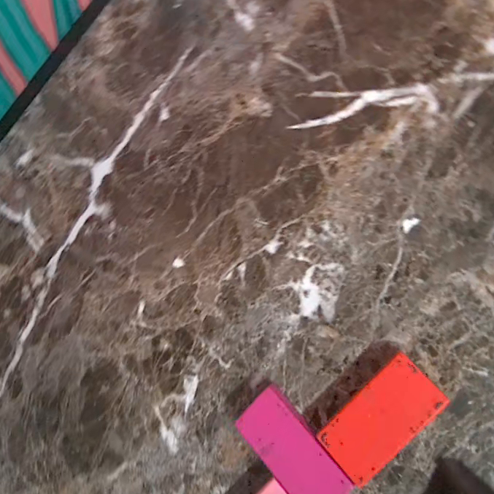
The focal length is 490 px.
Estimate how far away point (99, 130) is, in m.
0.351
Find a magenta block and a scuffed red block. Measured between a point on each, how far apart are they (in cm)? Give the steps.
Magenta block: at (273, 427), depth ≈ 26.3 cm
Scuffed red block: at (400, 402), depth ≈ 24.3 cm
Difference in the image plane ≈ 6.2 cm
Depth difference = 26.3 - 24.3 = 2.0 cm
Total distance = √(difference in the image plane² + depth difference²) = √(6.2² + 2.0²) = 6.5 cm
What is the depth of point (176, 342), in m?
0.304
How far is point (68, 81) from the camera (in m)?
0.369
